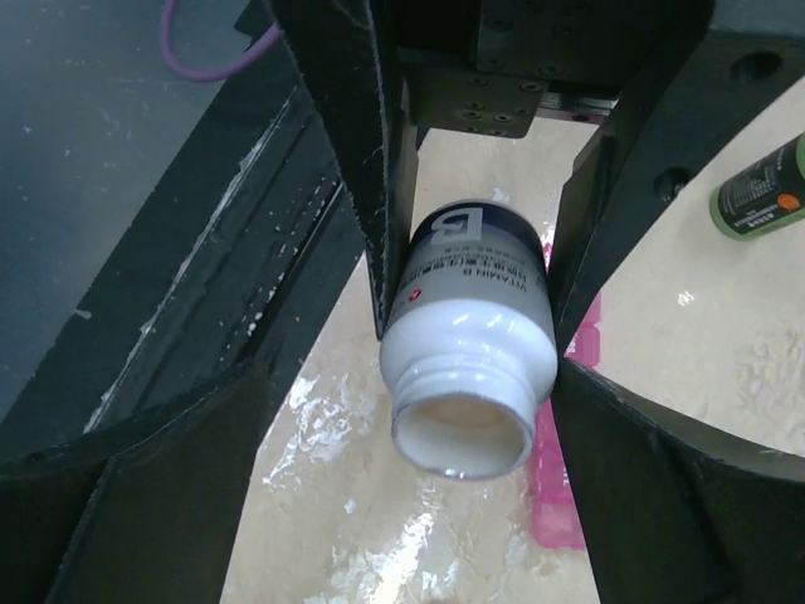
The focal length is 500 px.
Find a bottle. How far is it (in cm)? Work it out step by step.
Pixel: (468, 346)
Edges: (390, 316), (557, 365)
Size in pixels = √((557 - 390)² + (365 - 316)²) = 174 px
Real size ≈ 4.8 cm
Depth = focal length · real size / size in pixels = 500 · 4.8 / 174 = 13.8 cm
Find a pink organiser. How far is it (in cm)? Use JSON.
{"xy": [555, 519], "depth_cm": 32.6}
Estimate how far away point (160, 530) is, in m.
0.09
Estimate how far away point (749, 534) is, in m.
0.06
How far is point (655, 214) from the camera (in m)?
0.12
